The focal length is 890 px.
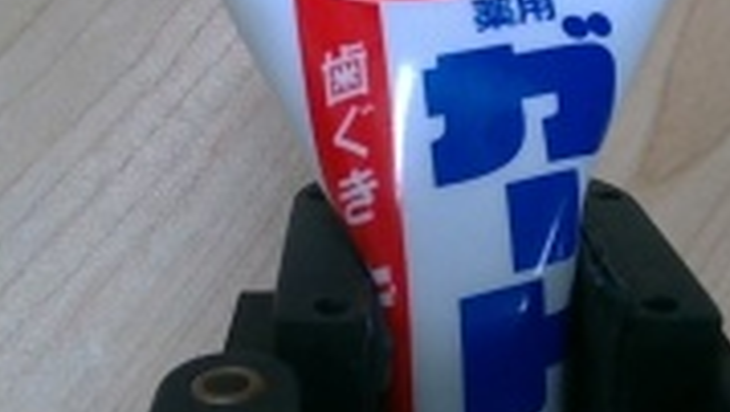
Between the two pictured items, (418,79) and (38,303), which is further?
(38,303)

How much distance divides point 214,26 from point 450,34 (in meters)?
0.069

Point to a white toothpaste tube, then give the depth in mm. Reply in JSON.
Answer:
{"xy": [479, 116], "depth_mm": 81}

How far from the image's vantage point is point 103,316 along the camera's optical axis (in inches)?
5.36

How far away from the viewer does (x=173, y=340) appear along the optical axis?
0.449 feet

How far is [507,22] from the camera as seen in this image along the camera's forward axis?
81 mm

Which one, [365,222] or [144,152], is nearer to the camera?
[365,222]

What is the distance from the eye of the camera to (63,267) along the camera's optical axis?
136mm

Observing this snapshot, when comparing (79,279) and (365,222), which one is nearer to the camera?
(365,222)

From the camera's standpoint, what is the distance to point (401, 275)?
0.083m

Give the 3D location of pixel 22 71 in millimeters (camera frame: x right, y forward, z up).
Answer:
(-53, 137, 21)

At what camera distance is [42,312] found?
136 mm

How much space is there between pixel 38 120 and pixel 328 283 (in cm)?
7.6

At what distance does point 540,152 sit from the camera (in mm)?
83

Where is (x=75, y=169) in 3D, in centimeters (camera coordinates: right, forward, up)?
(-4.5, 13.7, 0.6)

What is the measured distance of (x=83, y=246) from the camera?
0.137 m

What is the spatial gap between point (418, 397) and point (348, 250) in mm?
16
